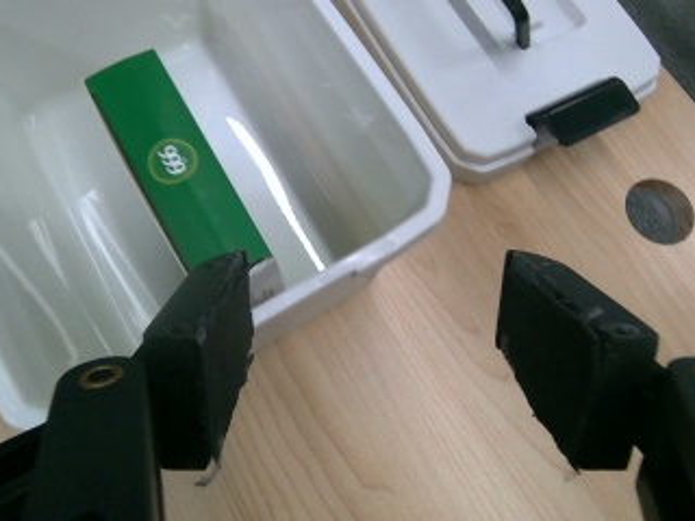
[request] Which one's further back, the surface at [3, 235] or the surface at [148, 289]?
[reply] That's the surface at [148, 289].
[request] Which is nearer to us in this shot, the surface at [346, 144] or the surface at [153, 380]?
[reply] The surface at [153, 380] is closest.
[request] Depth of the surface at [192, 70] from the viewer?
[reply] It's 32.4 cm away.
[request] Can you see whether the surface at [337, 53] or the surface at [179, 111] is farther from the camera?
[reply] The farther one is the surface at [337, 53].
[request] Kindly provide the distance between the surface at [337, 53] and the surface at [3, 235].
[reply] About 17.1 cm apart.
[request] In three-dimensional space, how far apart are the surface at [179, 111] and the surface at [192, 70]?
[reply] Best guess: 19.1 cm.
